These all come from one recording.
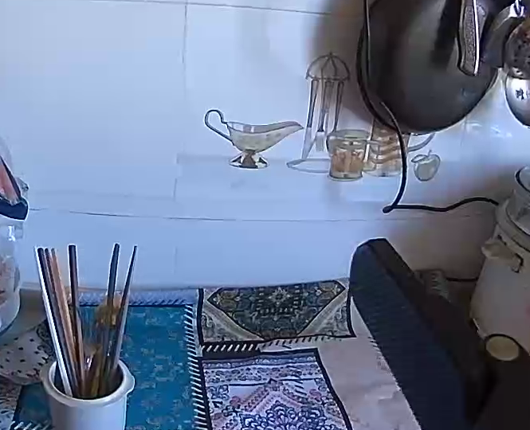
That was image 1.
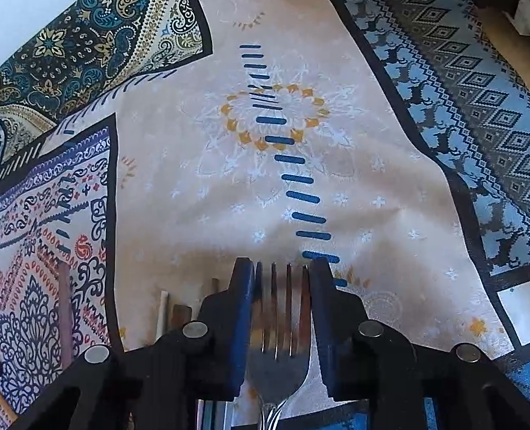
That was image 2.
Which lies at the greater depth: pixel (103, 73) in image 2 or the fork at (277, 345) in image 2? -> pixel (103, 73) in image 2
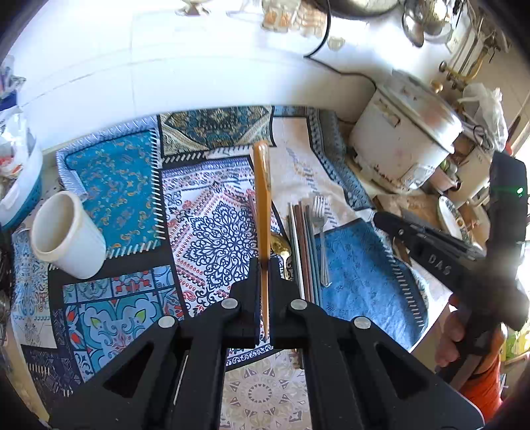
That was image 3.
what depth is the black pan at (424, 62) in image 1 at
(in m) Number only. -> 0.584
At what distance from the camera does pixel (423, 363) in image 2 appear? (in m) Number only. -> 0.068
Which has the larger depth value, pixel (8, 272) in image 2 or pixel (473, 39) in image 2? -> pixel (8, 272) in image 2
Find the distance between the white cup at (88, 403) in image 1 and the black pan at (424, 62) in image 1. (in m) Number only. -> 0.551
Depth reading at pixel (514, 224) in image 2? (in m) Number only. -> 0.102
